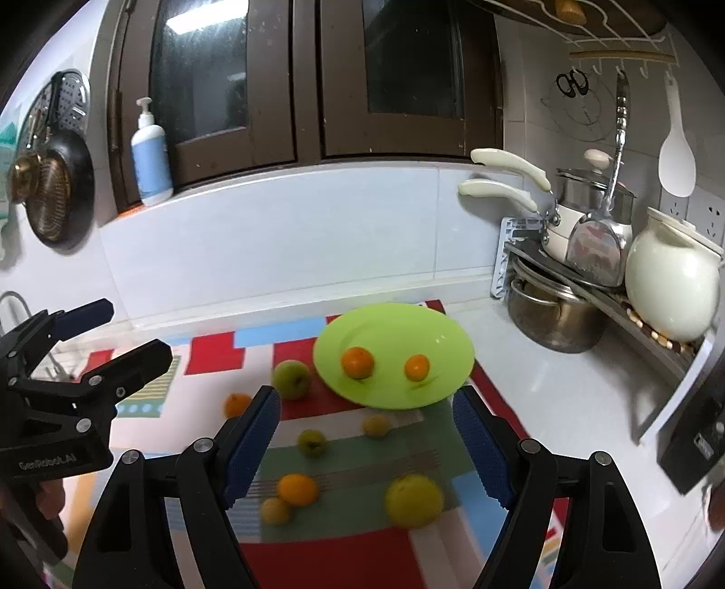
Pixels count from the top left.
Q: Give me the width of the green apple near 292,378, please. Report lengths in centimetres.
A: Around 4.9 centimetres.
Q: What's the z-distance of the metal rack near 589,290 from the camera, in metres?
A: Around 0.284 metres.
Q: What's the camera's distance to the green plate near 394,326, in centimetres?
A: Around 43.7 centimetres.
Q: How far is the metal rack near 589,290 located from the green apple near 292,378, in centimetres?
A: Around 39.8 centimetres.
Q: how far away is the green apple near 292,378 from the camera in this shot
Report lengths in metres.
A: Around 0.309 metres.
